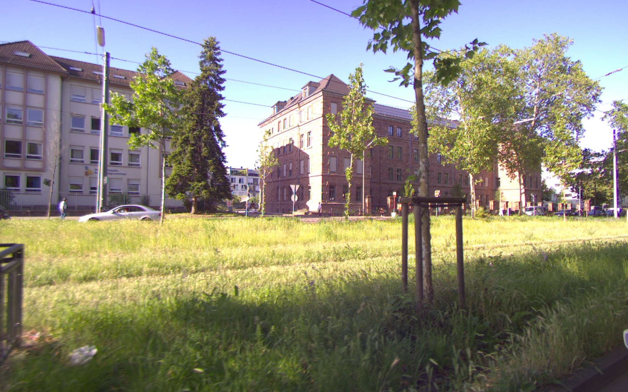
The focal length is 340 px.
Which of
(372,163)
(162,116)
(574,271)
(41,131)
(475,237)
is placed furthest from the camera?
(372,163)

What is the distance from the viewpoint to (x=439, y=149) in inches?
960

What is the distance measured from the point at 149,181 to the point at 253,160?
18098 millimetres

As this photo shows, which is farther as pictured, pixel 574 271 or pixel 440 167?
pixel 440 167

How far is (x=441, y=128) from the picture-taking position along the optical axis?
38334mm

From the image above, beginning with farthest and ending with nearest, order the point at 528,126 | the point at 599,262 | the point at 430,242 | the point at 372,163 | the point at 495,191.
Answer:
the point at 495,191 → the point at 372,163 → the point at 528,126 → the point at 599,262 → the point at 430,242

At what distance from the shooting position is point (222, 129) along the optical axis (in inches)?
1383

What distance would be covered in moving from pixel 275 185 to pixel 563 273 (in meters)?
53.4

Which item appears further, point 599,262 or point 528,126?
point 528,126

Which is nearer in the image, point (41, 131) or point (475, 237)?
point (475, 237)

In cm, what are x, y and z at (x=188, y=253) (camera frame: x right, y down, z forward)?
(-273, 119, 730)

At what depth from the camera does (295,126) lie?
52.1 metres

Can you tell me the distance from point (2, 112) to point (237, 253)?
38888 millimetres

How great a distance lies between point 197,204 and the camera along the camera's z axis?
38692 millimetres

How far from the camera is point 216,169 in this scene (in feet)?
111

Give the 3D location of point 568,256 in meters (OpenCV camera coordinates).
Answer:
(5.67, 1.30, 7.56)

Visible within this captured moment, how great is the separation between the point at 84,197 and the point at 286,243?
120ft

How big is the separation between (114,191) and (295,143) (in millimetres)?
25503

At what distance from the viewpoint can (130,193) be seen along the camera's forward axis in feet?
129

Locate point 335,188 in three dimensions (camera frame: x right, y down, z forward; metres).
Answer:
(2.93, -0.99, 47.27)

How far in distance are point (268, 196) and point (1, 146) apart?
36.5m

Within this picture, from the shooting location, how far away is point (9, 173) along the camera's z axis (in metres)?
39.7

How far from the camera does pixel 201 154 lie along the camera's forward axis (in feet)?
124
